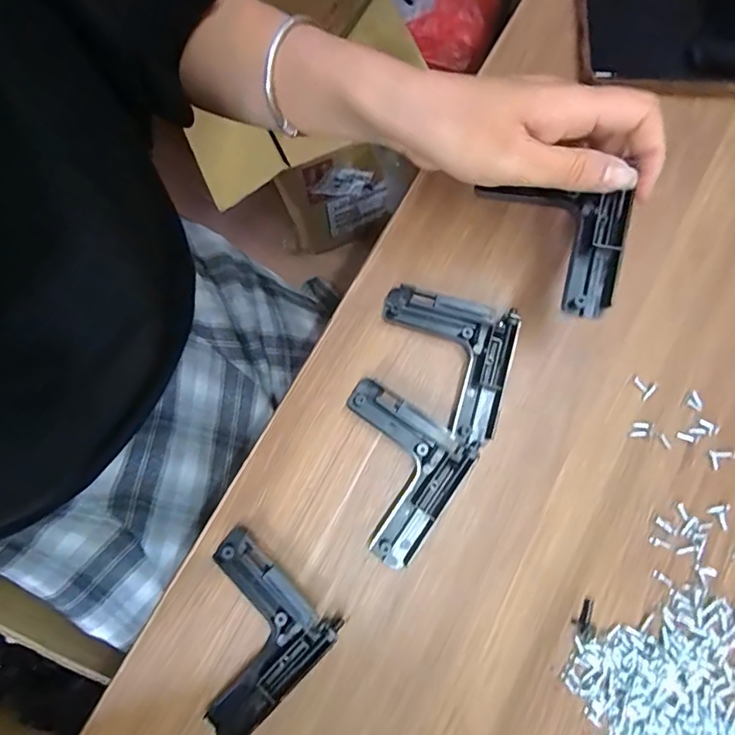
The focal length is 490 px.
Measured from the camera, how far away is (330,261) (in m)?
1.042

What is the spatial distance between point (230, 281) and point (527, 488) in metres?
0.321

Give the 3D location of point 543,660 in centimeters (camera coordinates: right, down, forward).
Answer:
(9.1, 15.1, 25.0)

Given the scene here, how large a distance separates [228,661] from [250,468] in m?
0.096

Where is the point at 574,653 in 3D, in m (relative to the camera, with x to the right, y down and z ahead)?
(0.107, 0.148, 0.250)

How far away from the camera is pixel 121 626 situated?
447 mm

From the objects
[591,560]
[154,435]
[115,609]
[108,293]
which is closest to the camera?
[108,293]

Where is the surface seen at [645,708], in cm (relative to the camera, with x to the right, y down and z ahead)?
(13.9, 17.1, 24.4)

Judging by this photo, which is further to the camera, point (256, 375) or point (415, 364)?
point (256, 375)

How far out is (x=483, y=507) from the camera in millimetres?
268

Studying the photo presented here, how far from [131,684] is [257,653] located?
6.5cm

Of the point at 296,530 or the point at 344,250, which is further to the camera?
the point at 344,250

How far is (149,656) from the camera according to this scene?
0.805ft

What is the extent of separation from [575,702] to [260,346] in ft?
1.150

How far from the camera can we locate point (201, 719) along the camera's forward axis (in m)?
0.242

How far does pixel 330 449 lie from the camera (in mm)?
267

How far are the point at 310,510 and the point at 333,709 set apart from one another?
9.9 centimetres

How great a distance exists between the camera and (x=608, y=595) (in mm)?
256

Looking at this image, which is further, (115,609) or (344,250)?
(344,250)

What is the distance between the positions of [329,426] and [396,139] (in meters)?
0.153

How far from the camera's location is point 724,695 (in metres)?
0.246

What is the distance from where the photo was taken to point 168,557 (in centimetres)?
42.7

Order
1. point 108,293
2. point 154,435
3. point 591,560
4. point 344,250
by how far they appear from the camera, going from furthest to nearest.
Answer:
point 344,250
point 154,435
point 591,560
point 108,293
